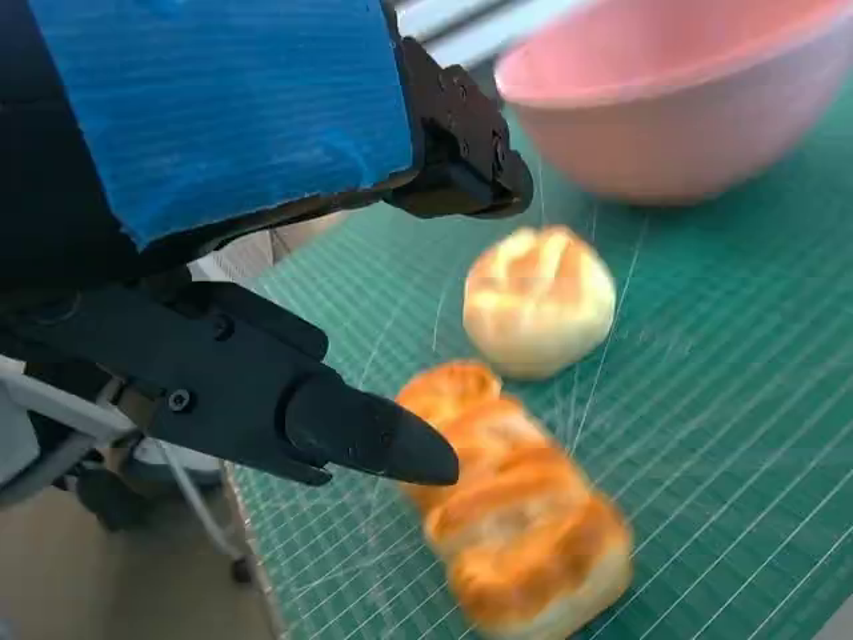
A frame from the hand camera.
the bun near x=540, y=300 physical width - 3.0in
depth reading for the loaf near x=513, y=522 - 6.5in
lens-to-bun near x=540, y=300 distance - 9.7in
